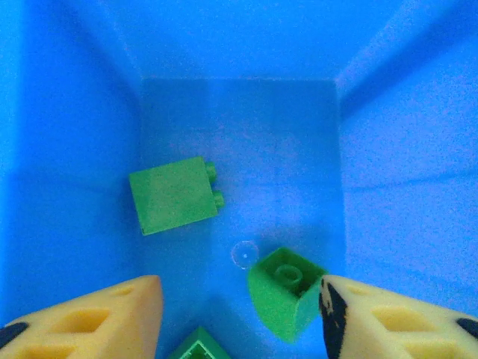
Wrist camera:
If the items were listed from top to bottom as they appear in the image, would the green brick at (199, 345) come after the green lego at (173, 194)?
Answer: yes
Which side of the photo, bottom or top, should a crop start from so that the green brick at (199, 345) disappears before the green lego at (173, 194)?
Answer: bottom
